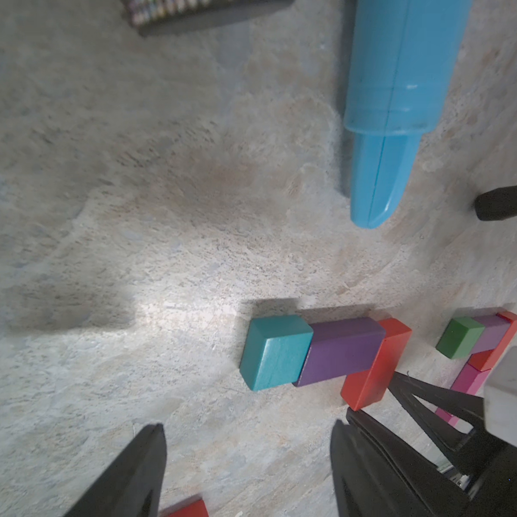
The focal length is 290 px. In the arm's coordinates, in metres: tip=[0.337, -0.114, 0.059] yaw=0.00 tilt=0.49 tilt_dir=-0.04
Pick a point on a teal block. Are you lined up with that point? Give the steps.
Teal block: at (279, 336)
Where the gripper would land: (202, 344)
Offset right in the picture: about 0.032 m
Offset up in the picture: about 0.001 m
Picture right, in the arm's axes = (cos(yaw), sin(yaw)) = (cos(0.00), sin(0.00)) = (1.000, 0.000)
Picture up, in the arm's axes = (-sin(yaw), cos(yaw)) = (0.000, 1.000)
Move = offset right * picture right + offset up * picture up = 0.032 * (1.000, 0.000) + 0.001 * (0.000, 1.000) = (0.032, 0.001) m
Target = tip + move = (0.337, -0.114) + (0.032, 0.001) = (0.369, -0.113) m
Distance to move = sqrt(0.032^2 + 0.001^2) = 0.032 m
Lined up (within 0.02 m)? 0.032 >= 0.02, so no
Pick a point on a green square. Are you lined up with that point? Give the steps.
Green square: at (463, 331)
Where the gripper would land: (202, 344)
Offset right in the picture: about 0.214 m
Offset up in the picture: about -0.064 m, after correcting for the viewing angle (in raw pixels, the point is above the landing spot)
Picture right, in the arm's axes = (cos(yaw), sin(yaw)) = (cos(0.00), sin(0.00)) = (1.000, 0.000)
Picture up, in the arm's axes = (-sin(yaw), cos(yaw)) = (0.000, 1.000)
Move = offset right * picture right + offset up * picture up = 0.214 * (1.000, 0.000) + (-0.064) * (0.000, 1.000) = (0.214, -0.064) m
Target = tip + move = (0.337, -0.114) + (0.214, -0.064) = (0.551, -0.178) m
Distance to move = sqrt(0.214^2 + (-0.064)^2) = 0.223 m
Lined up (within 0.02 m)? 0.223 >= 0.02, so no
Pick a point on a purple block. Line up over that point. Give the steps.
Purple block: at (345, 343)
Where the gripper would land: (202, 344)
Offset right in the picture: about 0.075 m
Offset up in the picture: about -0.018 m
Picture right, in the arm's axes = (cos(yaw), sin(yaw)) = (cos(0.00), sin(0.00)) = (1.000, 0.000)
Picture up, in the arm's axes = (-sin(yaw), cos(yaw)) = (0.000, 1.000)
Move = offset right * picture right + offset up * picture up = 0.075 * (1.000, 0.000) + (-0.018) * (0.000, 1.000) = (0.075, -0.018) m
Target = tip + move = (0.337, -0.114) + (0.075, -0.018) = (0.412, -0.132) m
Distance to move = sqrt(0.075^2 + (-0.018)^2) = 0.077 m
Lined up to begin with (within 0.02 m)? 0.077 >= 0.02, so no
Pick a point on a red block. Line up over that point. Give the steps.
Red block: at (365, 384)
Where the gripper would land: (202, 344)
Offset right in the picture: about 0.102 m
Offset up in the picture: about -0.063 m
Picture right, in the arm's axes = (cos(yaw), sin(yaw)) = (cos(0.00), sin(0.00)) = (1.000, 0.000)
Picture up, in the arm's axes = (-sin(yaw), cos(yaw)) = (0.000, 1.000)
Move = offset right * picture right + offset up * picture up = 0.102 * (1.000, 0.000) + (-0.063) * (0.000, 1.000) = (0.102, -0.063) m
Target = tip + move = (0.337, -0.114) + (0.102, -0.063) = (0.439, -0.177) m
Distance to move = sqrt(0.102^2 + (-0.063)^2) = 0.120 m
Lined up to begin with (within 0.02 m)? 0.120 >= 0.02, so no
